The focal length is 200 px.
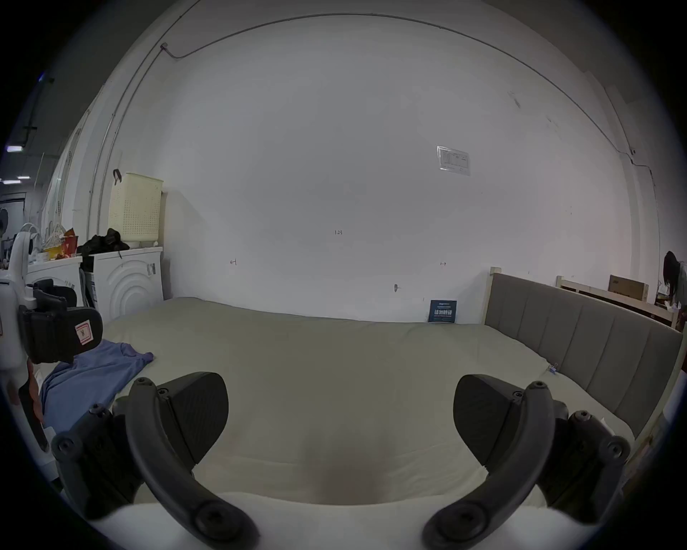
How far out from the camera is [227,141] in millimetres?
1020

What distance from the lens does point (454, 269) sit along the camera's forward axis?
1.08 m

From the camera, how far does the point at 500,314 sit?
86.2 cm

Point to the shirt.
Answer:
(89, 377)

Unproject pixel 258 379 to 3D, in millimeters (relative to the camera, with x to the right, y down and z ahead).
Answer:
(-241, 296, 499)

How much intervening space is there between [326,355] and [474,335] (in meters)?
0.73

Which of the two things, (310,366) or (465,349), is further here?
(465,349)

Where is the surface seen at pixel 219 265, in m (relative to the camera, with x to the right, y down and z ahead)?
(-0.790, -0.067, 1.142)

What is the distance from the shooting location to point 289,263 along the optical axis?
1.11 m

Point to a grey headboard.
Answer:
(576,334)

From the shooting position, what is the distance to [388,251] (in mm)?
1085

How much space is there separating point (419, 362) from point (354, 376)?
24.7 cm

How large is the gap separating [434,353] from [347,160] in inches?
41.36

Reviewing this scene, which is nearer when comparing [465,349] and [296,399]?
[296,399]

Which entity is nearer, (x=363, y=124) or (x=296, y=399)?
(x=296, y=399)

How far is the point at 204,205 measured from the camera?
1095 mm

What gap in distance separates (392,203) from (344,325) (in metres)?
0.70

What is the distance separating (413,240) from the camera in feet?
3.51

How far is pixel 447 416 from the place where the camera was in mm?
380
